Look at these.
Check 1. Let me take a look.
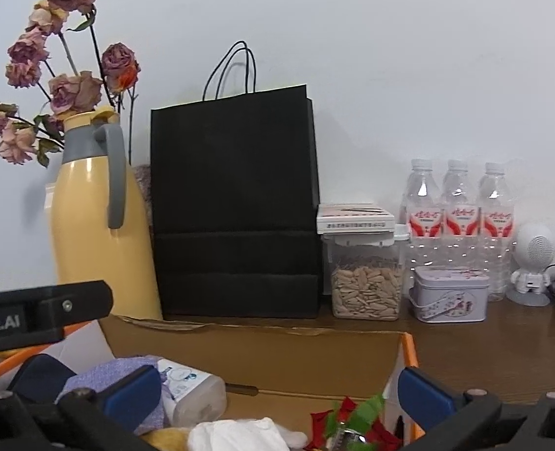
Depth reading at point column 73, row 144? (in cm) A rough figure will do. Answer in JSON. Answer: {"answer_cm": 42}
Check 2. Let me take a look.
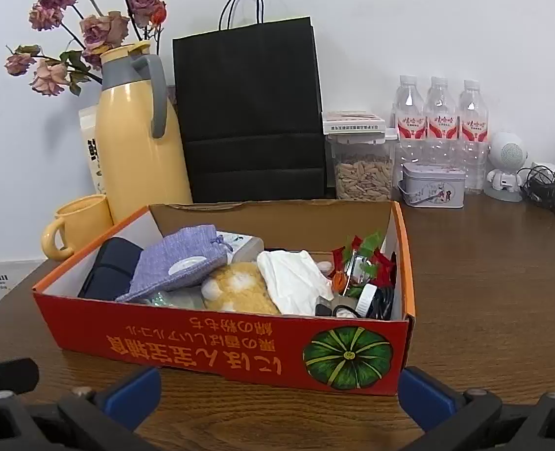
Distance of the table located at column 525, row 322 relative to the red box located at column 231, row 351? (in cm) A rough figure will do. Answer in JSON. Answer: {"answer_cm": 28}
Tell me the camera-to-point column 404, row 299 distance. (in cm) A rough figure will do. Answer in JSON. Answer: {"answer_cm": 23}
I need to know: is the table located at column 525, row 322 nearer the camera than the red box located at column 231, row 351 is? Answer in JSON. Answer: {"answer": false}
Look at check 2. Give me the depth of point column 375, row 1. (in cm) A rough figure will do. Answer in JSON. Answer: {"answer_cm": 59}
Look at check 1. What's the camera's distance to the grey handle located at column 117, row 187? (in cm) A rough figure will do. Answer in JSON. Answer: {"answer_cm": 39}
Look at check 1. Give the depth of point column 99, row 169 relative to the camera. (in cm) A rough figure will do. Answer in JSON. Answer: {"answer_cm": 42}
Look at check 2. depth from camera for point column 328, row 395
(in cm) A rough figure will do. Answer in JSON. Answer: {"answer_cm": 24}
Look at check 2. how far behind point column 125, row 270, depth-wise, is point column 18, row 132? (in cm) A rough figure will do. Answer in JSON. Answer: {"answer_cm": 46}
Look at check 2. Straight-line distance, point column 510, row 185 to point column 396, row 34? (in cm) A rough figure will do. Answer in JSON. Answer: {"answer_cm": 37}
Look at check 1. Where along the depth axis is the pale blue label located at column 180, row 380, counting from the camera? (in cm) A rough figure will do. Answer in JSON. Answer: {"answer_cm": 27}
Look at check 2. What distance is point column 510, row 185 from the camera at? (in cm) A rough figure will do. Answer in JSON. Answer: {"answer_cm": 62}
